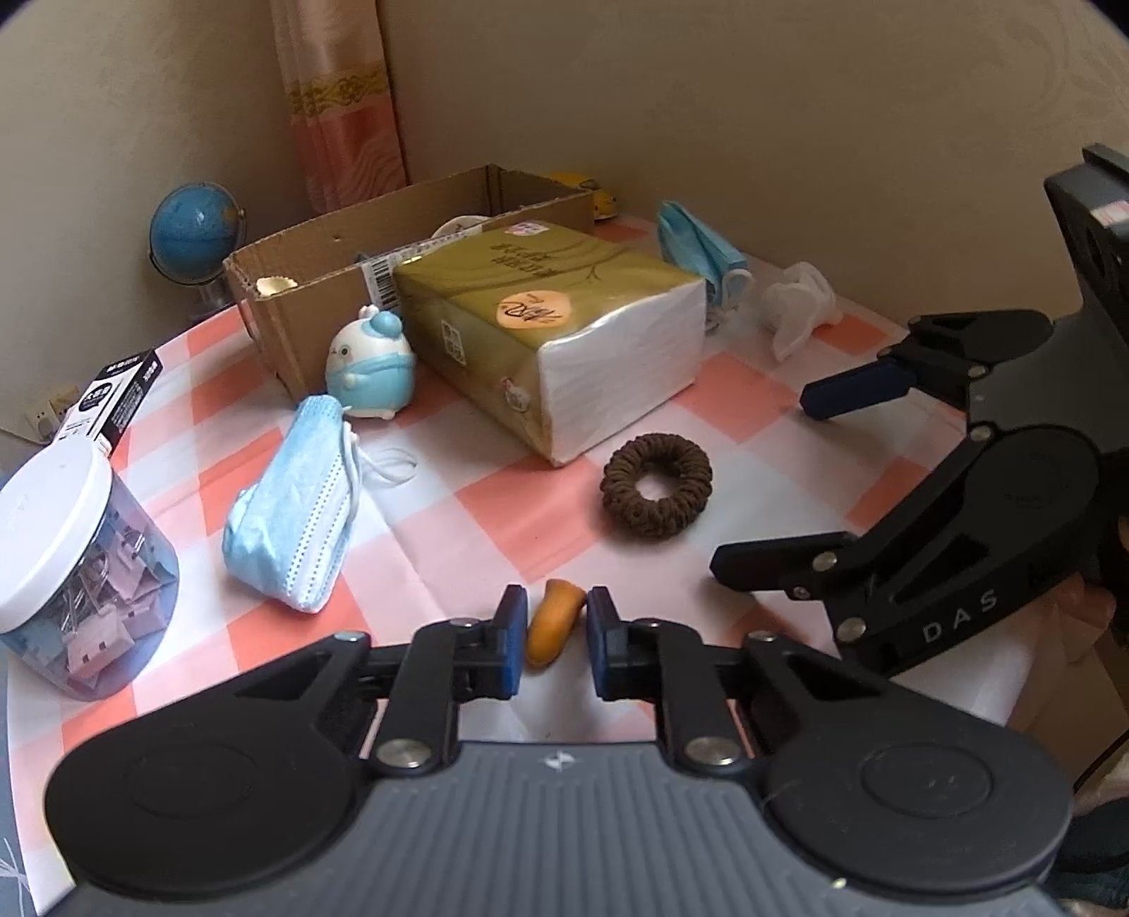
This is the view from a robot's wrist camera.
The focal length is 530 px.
**Which is larger in real life: the white tissue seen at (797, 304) or the olive-yellow tissue pack?**
olive-yellow tissue pack

**Judging by the image, which way, down or up, should the white tissue go to reach the dark brown hair scrunchie?**
down

**Does the dark brown hair scrunchie have a width below 1.8 cm?**
no

**Along the camera's depth axis, is the olive-yellow tissue pack closer or farther than the blue face mask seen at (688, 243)?**
closer

